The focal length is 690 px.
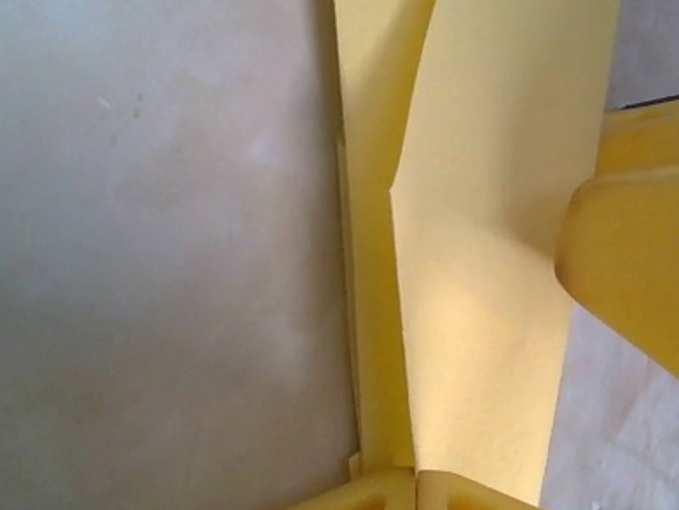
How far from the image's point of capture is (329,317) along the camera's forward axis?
0.088m

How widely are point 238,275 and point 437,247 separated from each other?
30mm

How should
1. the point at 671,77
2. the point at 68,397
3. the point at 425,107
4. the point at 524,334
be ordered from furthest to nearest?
the point at 671,77, the point at 524,334, the point at 425,107, the point at 68,397

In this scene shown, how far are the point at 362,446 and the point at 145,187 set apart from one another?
48mm

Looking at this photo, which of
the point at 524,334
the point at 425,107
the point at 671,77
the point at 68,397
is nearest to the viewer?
the point at 68,397

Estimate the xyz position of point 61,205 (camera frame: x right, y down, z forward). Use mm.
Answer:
(-23, -4, 61)

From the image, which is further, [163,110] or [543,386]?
[543,386]

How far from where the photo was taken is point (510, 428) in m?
0.113

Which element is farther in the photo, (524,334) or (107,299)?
(524,334)

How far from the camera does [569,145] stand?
0.109 meters

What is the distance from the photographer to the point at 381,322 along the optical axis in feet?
0.296

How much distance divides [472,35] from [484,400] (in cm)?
5.4

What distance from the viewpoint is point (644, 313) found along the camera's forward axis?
0.079 m

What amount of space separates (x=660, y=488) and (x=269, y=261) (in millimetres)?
216

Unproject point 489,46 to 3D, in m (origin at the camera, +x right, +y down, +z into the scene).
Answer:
(0.021, -0.029, 0.095)

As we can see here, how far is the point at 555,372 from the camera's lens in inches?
4.69

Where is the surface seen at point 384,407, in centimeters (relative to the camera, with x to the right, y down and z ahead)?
(0.6, 2.1, 9.3)

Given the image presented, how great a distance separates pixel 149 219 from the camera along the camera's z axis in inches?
2.64

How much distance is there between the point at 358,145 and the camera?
0.084 meters

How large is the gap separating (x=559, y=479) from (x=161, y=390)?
118 mm

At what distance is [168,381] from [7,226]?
0.073 feet

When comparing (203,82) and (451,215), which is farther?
(451,215)

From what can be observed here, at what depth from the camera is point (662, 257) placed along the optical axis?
0.077 meters
